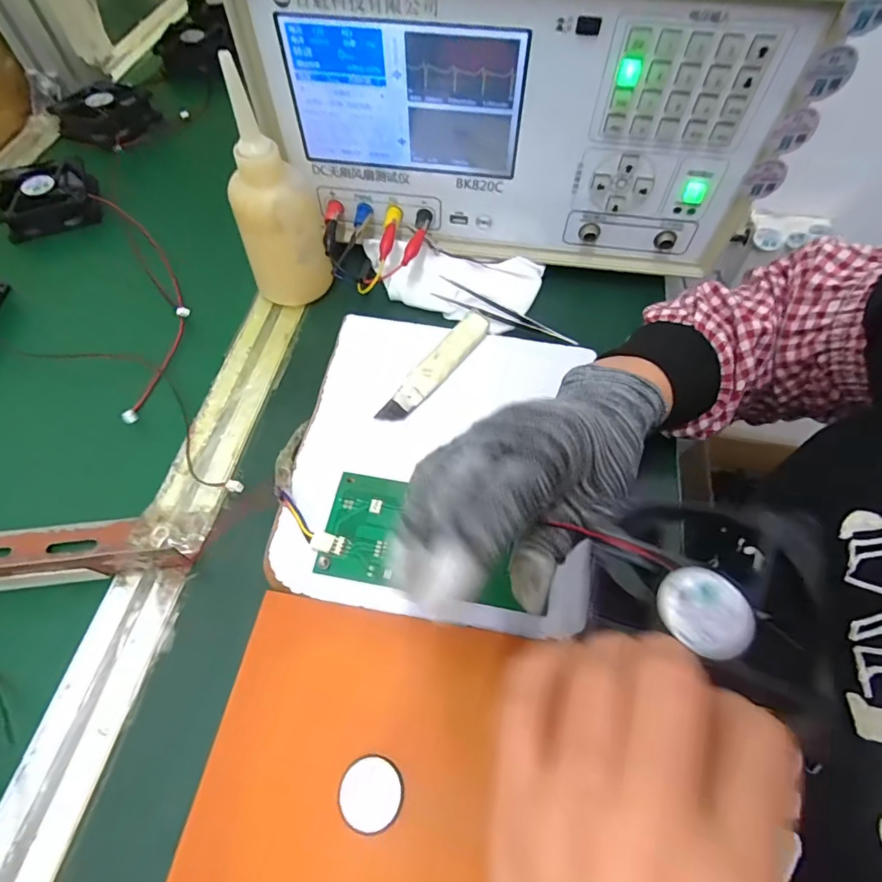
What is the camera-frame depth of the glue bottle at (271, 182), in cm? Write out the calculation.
Edges: (222, 49), (307, 304)
True size across the view ≈ 19.9 cm
Size in the image = √((307 - 222)² + (304 - 49)²) = 269 px
Focal length ≈ 490 px
Distance from the camera = focal length × true size / size in the image = 490 × 19.9 / 269 = 36.2 cm
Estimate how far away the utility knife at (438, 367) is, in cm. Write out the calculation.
Edges: (484, 317), (386, 420)
True size across the view ≈ 10.3 cm
Size in the image = √((484 - 386)² + (420 - 317)²) = 142 px
Distance from the camera = focal length × true size / size in the image = 490 × 10.3 / 142 = 35.5 cm
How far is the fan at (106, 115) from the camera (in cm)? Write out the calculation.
Edges: (55, 115), (162, 115)
True size across the view ≈ 11.8 cm
Size in the image = 162 - 55 = 107 px
Distance from the camera = focal length × true size / size in the image = 490 × 11.8 / 107 = 54.0 cm
